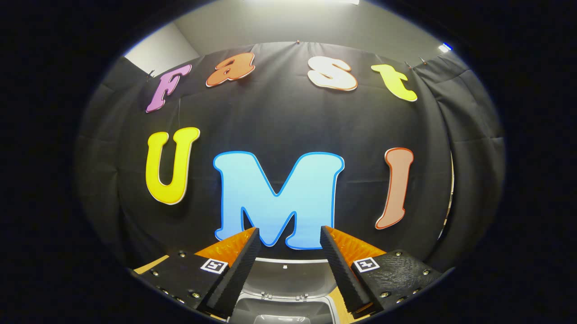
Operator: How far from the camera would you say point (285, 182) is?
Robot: I'd say 34.0cm.
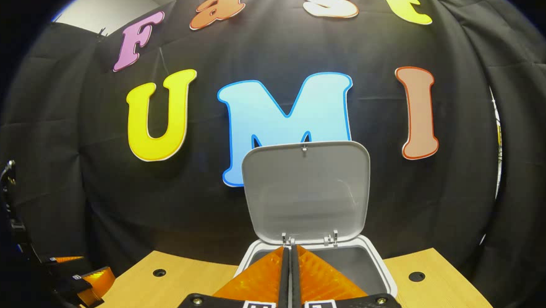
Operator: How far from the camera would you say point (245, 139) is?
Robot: I'd say 47.9cm.
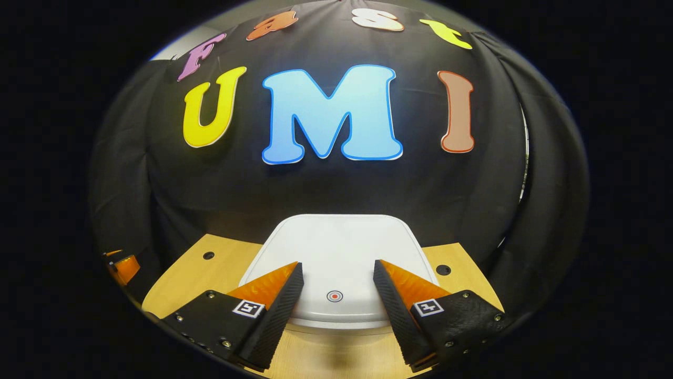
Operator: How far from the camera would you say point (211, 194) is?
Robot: I'd say 48.2cm.
